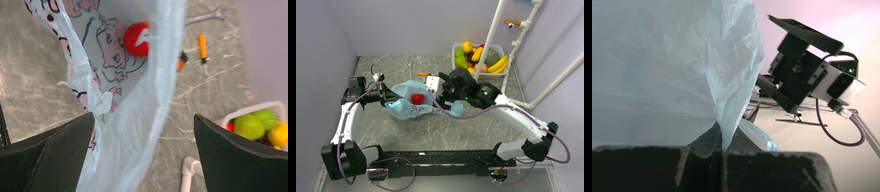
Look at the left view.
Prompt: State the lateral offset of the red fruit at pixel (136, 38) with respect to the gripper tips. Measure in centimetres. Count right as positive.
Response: -2.3

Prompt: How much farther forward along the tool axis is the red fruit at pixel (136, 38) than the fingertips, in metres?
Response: 0.260

